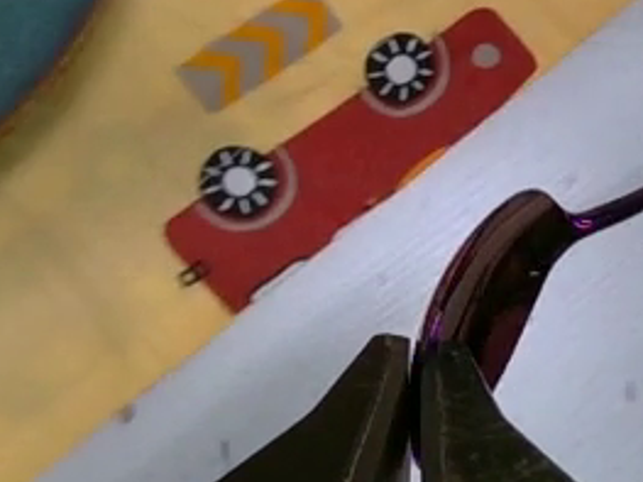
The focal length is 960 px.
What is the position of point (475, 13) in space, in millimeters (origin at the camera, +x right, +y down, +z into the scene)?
(40, -58, 243)

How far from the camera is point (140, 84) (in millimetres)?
228

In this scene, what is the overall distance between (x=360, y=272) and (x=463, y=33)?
0.220 ft

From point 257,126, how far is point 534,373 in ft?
0.34

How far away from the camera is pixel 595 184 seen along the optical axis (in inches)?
10.28

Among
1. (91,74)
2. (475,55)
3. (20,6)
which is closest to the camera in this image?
(20,6)

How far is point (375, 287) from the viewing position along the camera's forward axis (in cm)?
25.1

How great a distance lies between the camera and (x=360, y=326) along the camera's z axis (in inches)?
9.92

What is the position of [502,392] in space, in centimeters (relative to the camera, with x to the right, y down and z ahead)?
(5.1, 4.3, 26.5)

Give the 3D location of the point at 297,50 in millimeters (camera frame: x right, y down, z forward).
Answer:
(-5, -46, 234)

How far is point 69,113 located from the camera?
22.6cm

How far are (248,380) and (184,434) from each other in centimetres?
2.0

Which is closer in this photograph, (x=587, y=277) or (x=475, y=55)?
(x=475, y=55)

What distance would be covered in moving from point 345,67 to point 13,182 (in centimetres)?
8.1

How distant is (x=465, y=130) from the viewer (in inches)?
9.76

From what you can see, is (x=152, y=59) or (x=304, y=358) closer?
(x=152, y=59)

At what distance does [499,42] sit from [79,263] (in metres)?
0.12

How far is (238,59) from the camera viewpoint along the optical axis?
232 mm

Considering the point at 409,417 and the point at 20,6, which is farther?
the point at 20,6

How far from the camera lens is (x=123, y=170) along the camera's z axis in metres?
0.23

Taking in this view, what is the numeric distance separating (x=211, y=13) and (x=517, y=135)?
0.09 metres

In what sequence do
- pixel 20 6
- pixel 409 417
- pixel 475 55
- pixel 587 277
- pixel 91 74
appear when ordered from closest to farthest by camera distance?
pixel 409 417 → pixel 20 6 → pixel 91 74 → pixel 475 55 → pixel 587 277

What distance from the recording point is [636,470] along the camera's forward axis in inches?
11.08
